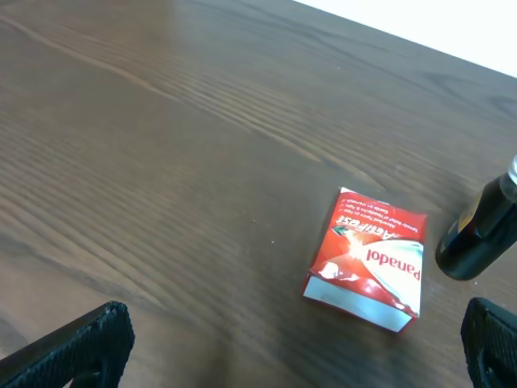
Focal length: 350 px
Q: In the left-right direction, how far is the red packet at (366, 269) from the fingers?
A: Right by 2.0 in
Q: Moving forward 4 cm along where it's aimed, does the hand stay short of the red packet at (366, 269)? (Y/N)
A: Y
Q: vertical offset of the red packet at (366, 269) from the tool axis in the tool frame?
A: Down by 2.7 in
